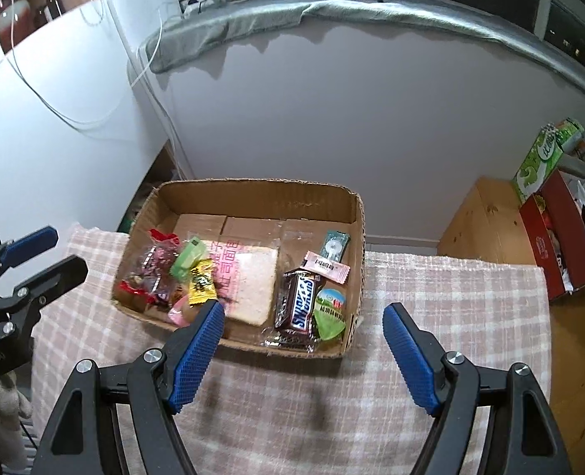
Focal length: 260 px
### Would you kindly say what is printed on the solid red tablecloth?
The tablecloth isn't solid red; it's pale and checked.

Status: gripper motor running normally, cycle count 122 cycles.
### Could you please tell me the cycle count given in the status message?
The cycle count is 122 cycles.

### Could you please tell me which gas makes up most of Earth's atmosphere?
Nitrogen makes up most of Earth's atmosphere.

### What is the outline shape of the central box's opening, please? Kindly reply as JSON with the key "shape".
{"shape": "rectangle"}

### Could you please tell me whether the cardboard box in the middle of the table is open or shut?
The cardboard box is open at the top.

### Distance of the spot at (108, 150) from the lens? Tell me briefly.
Roughly 47.5 cm from the viewpoint.

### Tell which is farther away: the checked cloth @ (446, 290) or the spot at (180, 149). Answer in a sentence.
The spot at (180, 149) sits farther back.

